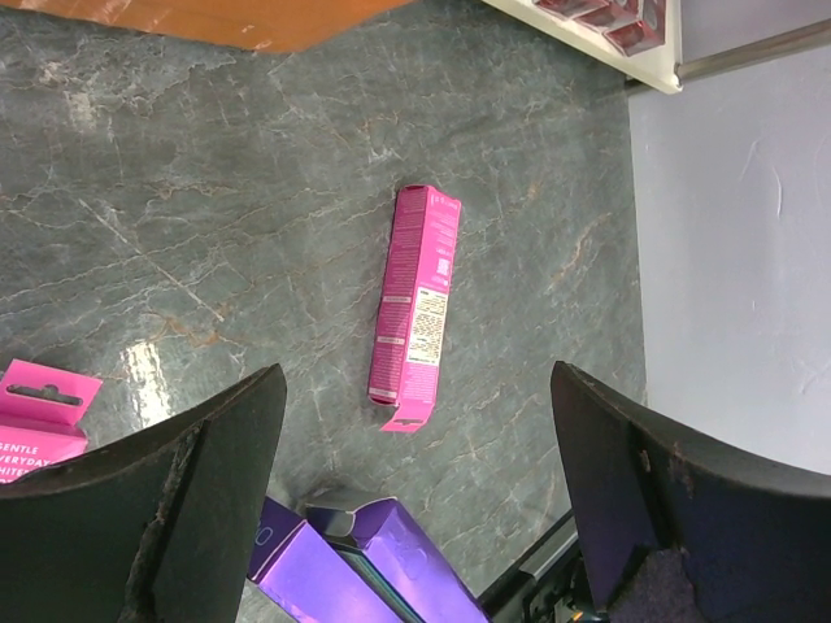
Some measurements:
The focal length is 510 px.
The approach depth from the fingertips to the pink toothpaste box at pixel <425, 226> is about 200 millimeters.
